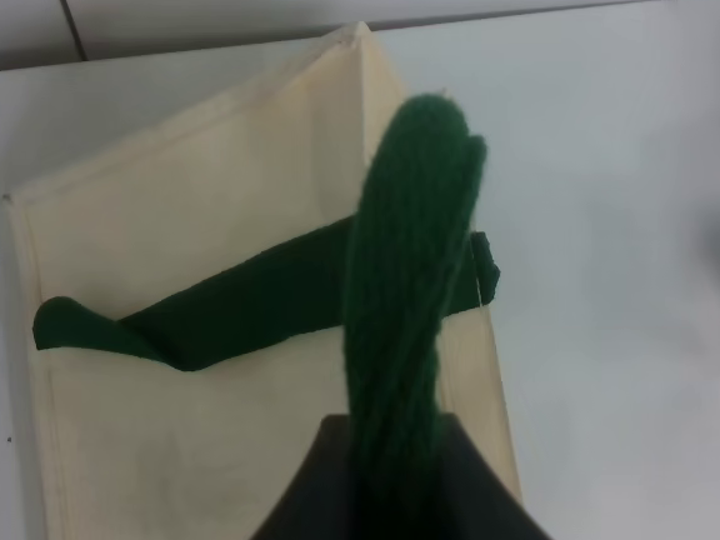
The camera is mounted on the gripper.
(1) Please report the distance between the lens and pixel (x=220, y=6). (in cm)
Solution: It's roughly 47.7 cm from the lens.
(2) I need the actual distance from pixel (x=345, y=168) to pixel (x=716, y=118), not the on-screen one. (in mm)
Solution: Around 267 mm, point to point.
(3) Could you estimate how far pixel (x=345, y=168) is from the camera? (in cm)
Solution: The depth is 44.6 cm.
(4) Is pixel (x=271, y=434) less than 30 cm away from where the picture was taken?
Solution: nope
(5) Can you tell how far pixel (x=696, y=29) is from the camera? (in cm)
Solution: That's 53.7 cm.
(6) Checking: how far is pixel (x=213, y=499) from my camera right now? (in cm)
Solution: 41.4 cm or so.
